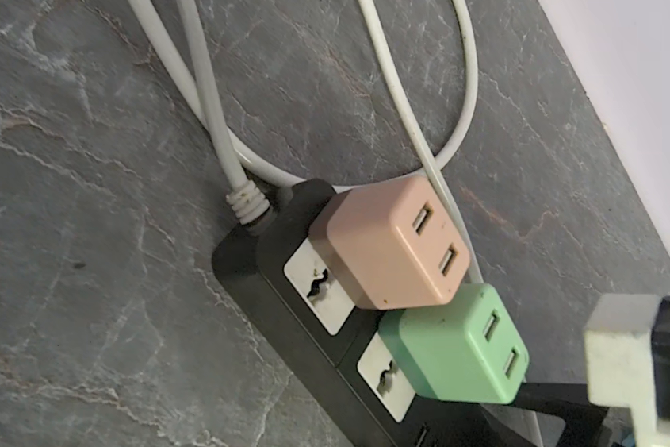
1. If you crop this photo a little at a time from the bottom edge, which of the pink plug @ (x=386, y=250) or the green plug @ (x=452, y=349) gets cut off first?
The green plug.
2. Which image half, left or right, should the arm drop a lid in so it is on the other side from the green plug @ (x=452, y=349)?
Left.
